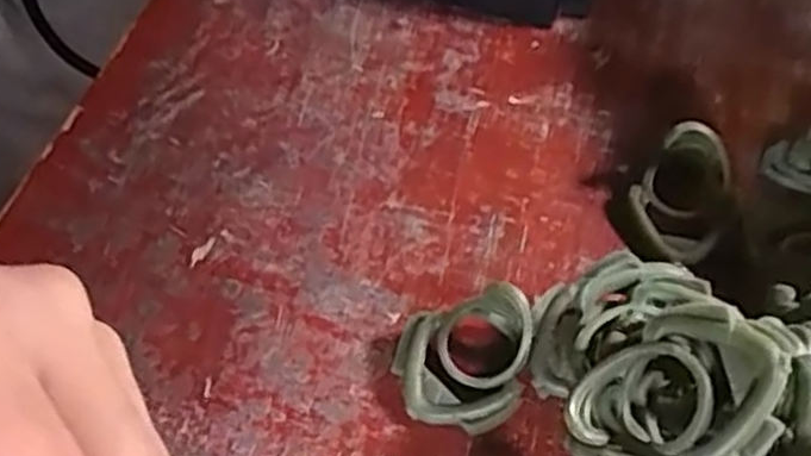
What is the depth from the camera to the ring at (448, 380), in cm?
22.0
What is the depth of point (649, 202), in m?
0.233
